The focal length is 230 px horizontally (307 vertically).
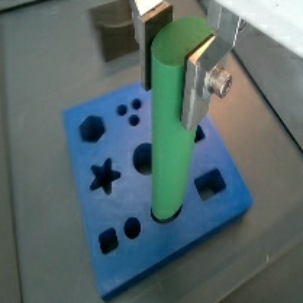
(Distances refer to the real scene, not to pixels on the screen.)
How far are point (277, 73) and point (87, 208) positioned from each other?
1.354 feet

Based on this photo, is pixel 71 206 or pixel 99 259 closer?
pixel 99 259

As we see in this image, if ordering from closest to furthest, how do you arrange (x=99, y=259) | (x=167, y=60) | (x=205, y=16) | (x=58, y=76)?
1. (x=167, y=60)
2. (x=99, y=259)
3. (x=58, y=76)
4. (x=205, y=16)

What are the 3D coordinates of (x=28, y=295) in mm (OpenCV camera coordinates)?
(-170, 149, 320)

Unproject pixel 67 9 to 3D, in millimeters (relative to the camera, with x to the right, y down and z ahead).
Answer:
(-217, -275, 579)

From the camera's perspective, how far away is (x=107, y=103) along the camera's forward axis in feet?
1.28

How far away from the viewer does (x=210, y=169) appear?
344 millimetres

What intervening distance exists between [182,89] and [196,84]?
16mm

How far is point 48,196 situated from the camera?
14.86 inches

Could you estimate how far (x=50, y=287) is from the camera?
0.32 metres

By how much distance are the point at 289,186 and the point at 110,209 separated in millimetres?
305

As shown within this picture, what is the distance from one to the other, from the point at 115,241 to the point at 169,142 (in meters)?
0.23

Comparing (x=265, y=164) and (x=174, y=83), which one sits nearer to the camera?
(x=174, y=83)

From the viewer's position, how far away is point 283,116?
438 mm

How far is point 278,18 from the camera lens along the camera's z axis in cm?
6.5

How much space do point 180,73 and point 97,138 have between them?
31.8 cm

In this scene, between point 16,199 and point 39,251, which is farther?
point 16,199

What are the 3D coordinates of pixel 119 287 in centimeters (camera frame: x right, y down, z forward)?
(-3.9, 12.7, 28.5)

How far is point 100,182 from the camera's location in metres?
0.36

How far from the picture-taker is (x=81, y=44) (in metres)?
0.53

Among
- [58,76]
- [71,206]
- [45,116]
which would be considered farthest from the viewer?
[58,76]

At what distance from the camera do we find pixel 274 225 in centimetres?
36.0

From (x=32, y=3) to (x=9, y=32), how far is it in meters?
0.09
